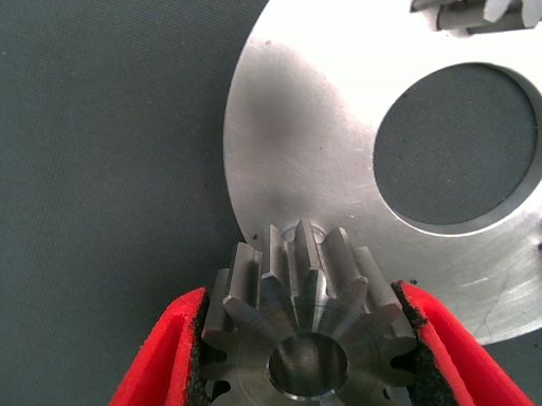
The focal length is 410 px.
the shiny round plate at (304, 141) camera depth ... 11.2 cm.
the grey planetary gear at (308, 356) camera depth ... 8.3 cm.
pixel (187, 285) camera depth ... 13.4 cm.
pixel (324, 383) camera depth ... 8.3 cm.
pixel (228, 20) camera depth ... 10.8 cm.
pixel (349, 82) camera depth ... 10.6 cm.
